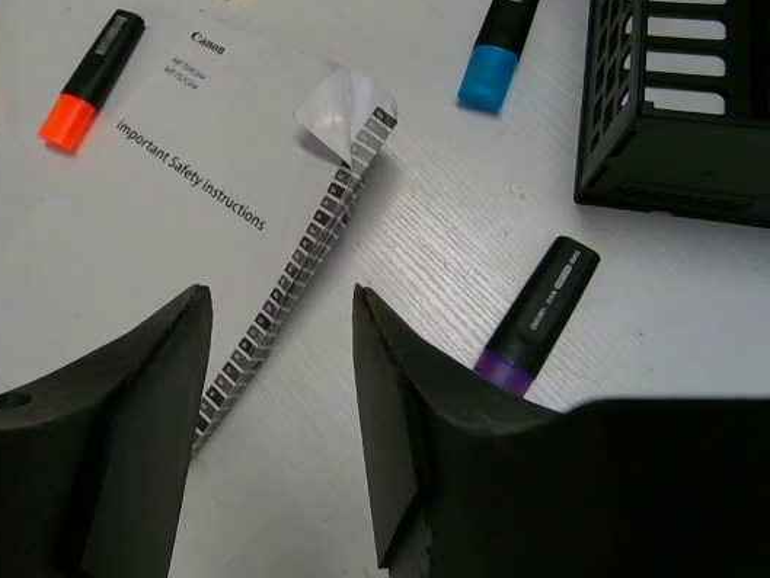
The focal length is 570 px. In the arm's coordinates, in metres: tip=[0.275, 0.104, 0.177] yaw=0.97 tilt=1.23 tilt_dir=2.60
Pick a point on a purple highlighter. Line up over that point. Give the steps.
Purple highlighter: at (516, 353)
Spot straight below the gripper: (343, 371)
Offset right in the image ≈ 0.087 m
Offset up in the image ≈ 0.006 m
Image right, in the arm's axes = (cos(yaw), sin(yaw)) = (cos(0.97), sin(0.97)) = (0.565, 0.825)
Image up, in the arm's axes = (-sin(yaw), cos(yaw)) = (-0.825, 0.565)
Move = offset right · image right + offset up · image up = 0.087 · (0.565, 0.825) + 0.006 · (-0.825, 0.565) = (0.044, 0.075) m
Goal = tip + move = (0.275, 0.104) + (0.044, 0.075) = (0.319, 0.179) m
Distance to move = √(0.044² + 0.075²) = 0.087 m
Lined up before moving (within 0.02 m)? 0.087 ≥ 0.02, so no
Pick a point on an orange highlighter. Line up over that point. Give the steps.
Orange highlighter: at (66, 125)
Spot straight below the gripper: (343, 371)
Offset right in the image ≈ -0.176 m
Offset up in the image ≈ 0.154 m
Image right, in the arm's axes = (cos(yaw), sin(yaw)) = (cos(0.97), sin(0.97)) = (0.565, 0.825)
Image up, in the arm's axes = (-sin(yaw), cos(yaw)) = (-0.825, 0.565)
Move = offset right · image right + offset up · image up = -0.176 · (0.565, 0.825) + 0.154 · (-0.825, 0.565) = (-0.226, -0.058) m
Goal = tip + move = (0.275, 0.104) + (-0.226, -0.058) = (0.049, 0.046) m
Distance to move = √((-0.226)² + (-0.058)²) = 0.233 m
Lined up before moving (within 0.02 m)? 0.233 ≥ 0.02, so no
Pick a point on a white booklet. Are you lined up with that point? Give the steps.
White booklet: at (219, 181)
Spot straight below the gripper: (343, 371)
Offset right in the image ≈ -0.070 m
Offset up in the image ≈ 0.108 m
Image right, in the arm's axes = (cos(yaw), sin(yaw)) = (cos(0.97), sin(0.97)) = (0.565, 0.825)
Image up, in the arm's axes = (-sin(yaw), cos(yaw)) = (-0.825, 0.565)
Move = offset right · image right + offset up · image up = -0.070 · (0.565, 0.825) + 0.108 · (-0.825, 0.565) = (-0.129, 0.003) m
Goal = tip + move = (0.275, 0.104) + (-0.129, 0.003) = (0.146, 0.107) m
Distance to move = √((-0.129)² + 0.003²) = 0.129 m
Lined up (within 0.02 m)? 0.129 ≥ 0.02, so no
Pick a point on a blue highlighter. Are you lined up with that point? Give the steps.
Blue highlighter: at (502, 35)
Spot straight below the gripper: (343, 371)
Offset right in the image ≈ 0.098 m
Offset up in the image ≈ 0.187 m
Image right, in the arm's axes = (cos(yaw), sin(yaw)) = (cos(0.97), sin(0.97)) = (0.565, 0.825)
Image up, in the arm's axes = (-sin(yaw), cos(yaw)) = (-0.825, 0.565)
Move = offset right · image right + offset up · image up = 0.098 · (0.565, 0.825) + 0.187 · (-0.825, 0.565) = (-0.099, 0.187) m
Goal = tip + move = (0.275, 0.104) + (-0.099, 0.187) = (0.176, 0.291) m
Distance to move = √((-0.099)² + 0.187²) = 0.212 m
Lined up (within 0.02 m)? 0.212 ≥ 0.02, so no
